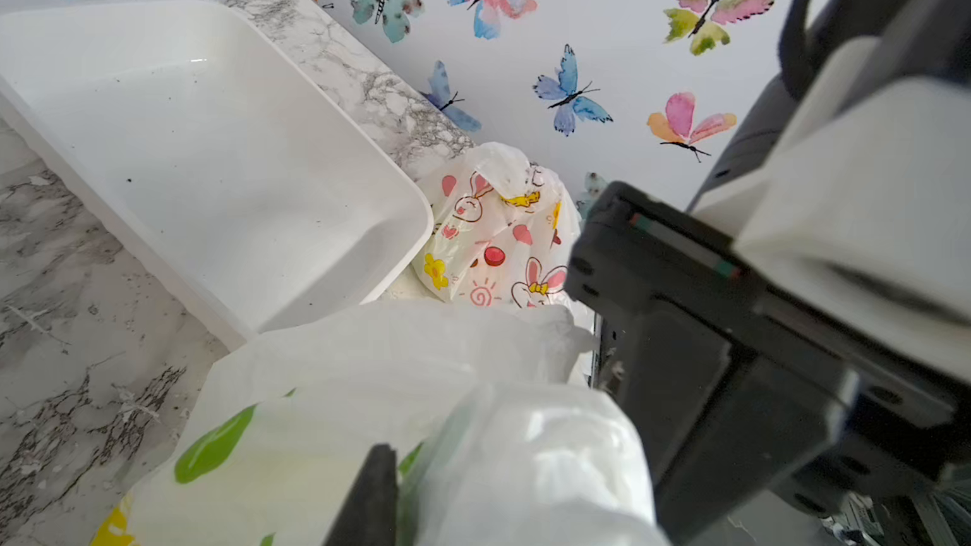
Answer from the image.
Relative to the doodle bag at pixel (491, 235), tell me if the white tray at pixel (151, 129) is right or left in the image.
left
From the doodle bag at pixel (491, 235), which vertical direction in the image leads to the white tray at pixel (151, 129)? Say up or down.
up
